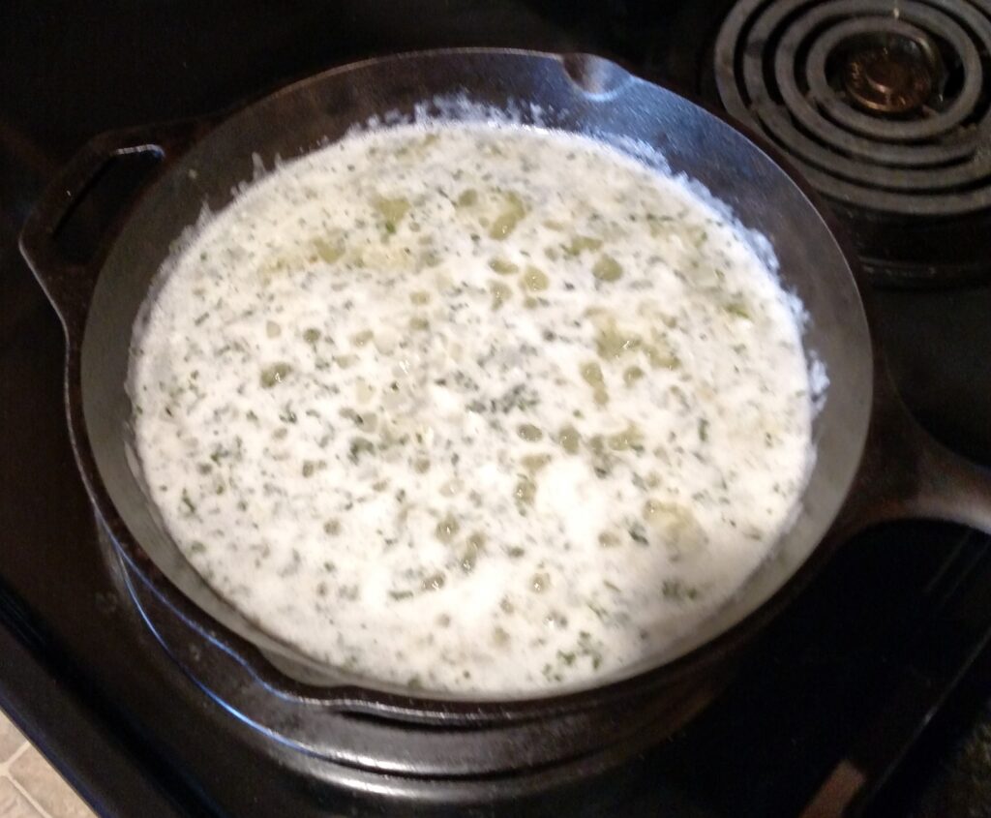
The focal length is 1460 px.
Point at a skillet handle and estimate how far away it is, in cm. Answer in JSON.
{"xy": [70, 197], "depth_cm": 58.5}
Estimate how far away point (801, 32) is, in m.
0.683
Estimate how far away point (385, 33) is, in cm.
72.6
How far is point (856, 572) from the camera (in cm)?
56.9
